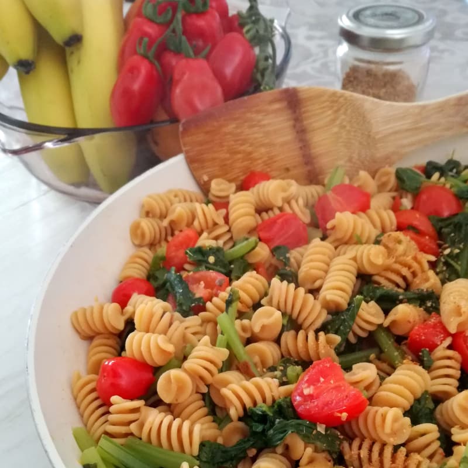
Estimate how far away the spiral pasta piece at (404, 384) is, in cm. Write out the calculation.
Edges: (379, 406), (420, 366)
True size ≈ 2.5 cm
Apparent size = √((420 − 379)² + (406 − 366)²) = 57 px
Focal length ≈ 590 px
Distance from the camera = focal length × true size ÷ apparent size = 590 × 2.5 ÷ 57 = 25.9 cm
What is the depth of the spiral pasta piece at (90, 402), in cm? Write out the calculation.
Edges: (77, 372), (99, 438)
True size ≈ 3.0 cm
Apparent size = √((99 − 77)² + (438 − 372)²) = 70 px
Distance from the camera = focal length × true size ÷ apparent size = 590 × 3.0 ÷ 70 = 25.3 cm
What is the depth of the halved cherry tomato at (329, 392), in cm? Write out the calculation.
Edges: (310, 365), (354, 418)
True size ≈ 2.8 cm
Apparent size = √((354 − 310)² + (418 − 365)²) = 69 px
Distance from the camera = focal length × true size ÷ apparent size = 590 × 2.8 ÷ 69 = 23.9 cm
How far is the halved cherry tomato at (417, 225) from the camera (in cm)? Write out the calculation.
Edges: (394, 212), (437, 239)
True size ≈ 2.9 cm
Apparent size = √((437 − 394)² + (239 − 212)²) = 51 px
Distance from the camera = focal length × true size ÷ apparent size = 590 × 2.9 ÷ 51 = 33.5 cm
